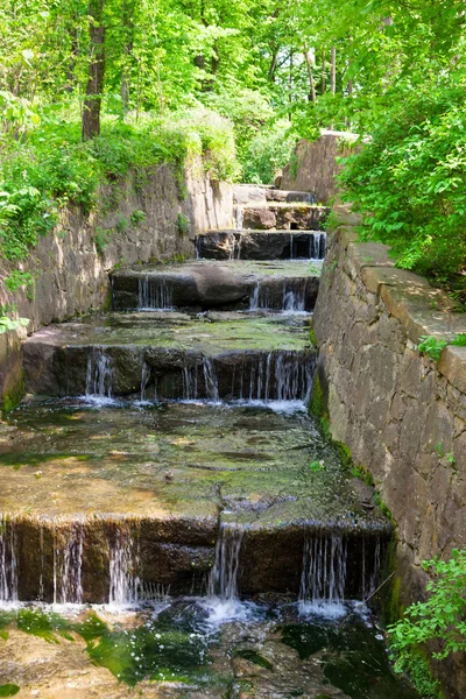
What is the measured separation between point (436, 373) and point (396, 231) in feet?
4.86

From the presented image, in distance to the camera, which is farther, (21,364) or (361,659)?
(21,364)

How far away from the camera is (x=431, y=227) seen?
4.65 metres

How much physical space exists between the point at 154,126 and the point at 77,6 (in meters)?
3.08

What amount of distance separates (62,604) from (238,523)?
1244 mm

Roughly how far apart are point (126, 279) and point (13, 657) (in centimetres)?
701

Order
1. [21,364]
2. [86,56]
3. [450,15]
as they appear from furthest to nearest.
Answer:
[86,56] → [21,364] → [450,15]

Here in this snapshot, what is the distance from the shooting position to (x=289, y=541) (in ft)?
15.1

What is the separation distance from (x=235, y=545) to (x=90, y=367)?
363cm

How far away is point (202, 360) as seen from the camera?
7.61 m

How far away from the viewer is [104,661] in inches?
153

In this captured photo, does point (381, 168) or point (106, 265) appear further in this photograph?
point (106, 265)

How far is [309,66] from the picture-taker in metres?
22.9

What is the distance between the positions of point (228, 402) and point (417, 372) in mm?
3524

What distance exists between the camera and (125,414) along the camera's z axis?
717cm

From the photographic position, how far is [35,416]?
697 cm

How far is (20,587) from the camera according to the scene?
4.62 meters

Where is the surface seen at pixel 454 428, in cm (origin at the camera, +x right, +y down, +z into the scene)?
(116, 41, 372)

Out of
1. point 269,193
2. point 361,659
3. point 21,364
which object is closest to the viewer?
point 361,659

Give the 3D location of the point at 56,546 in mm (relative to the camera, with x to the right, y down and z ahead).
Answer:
(-1130, 1265, 4547)

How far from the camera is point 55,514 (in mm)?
4566

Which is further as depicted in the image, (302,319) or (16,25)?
(302,319)

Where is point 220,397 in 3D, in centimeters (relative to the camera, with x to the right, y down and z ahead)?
(-13, 53, 774)
